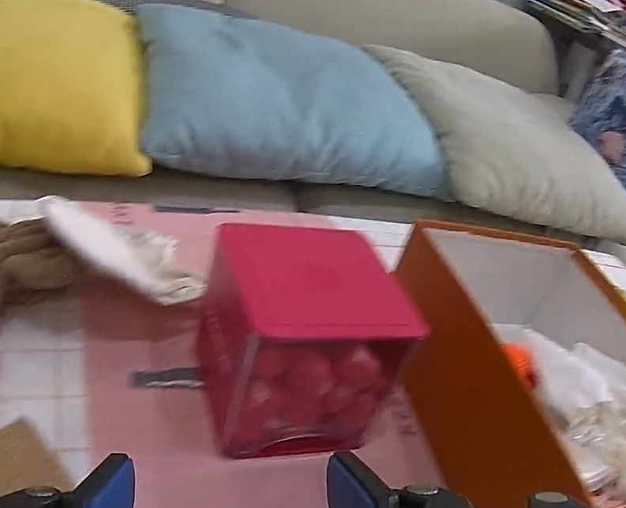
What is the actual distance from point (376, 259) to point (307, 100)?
1.223 ft

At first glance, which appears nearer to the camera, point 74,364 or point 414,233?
point 74,364

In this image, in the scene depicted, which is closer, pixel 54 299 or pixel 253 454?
pixel 253 454

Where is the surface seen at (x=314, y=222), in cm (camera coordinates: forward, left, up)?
(69.2, -0.3, 3.7)

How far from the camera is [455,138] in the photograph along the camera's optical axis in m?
0.823

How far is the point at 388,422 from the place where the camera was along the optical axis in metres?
0.458

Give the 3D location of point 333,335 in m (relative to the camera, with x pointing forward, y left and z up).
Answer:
(0.346, -0.012, -0.047)

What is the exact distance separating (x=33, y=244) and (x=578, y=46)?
169.4cm

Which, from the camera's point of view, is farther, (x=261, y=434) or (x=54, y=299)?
(x=54, y=299)

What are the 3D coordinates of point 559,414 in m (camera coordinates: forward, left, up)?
(0.461, -0.214, -0.129)

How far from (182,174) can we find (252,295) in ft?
1.273

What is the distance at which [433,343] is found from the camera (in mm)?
464

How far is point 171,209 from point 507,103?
2.143 feet

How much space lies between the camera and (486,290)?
582 millimetres

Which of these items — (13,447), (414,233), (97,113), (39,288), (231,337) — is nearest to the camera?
(13,447)

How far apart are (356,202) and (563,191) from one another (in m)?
0.330

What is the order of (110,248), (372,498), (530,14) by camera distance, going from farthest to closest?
(530,14) → (110,248) → (372,498)

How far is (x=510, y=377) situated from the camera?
1.217 ft

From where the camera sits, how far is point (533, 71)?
1.556 metres

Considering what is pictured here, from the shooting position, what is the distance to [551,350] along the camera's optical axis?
497 millimetres

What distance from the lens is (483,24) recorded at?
4.820ft

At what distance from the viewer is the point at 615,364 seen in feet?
1.651

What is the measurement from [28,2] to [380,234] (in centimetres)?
60.4
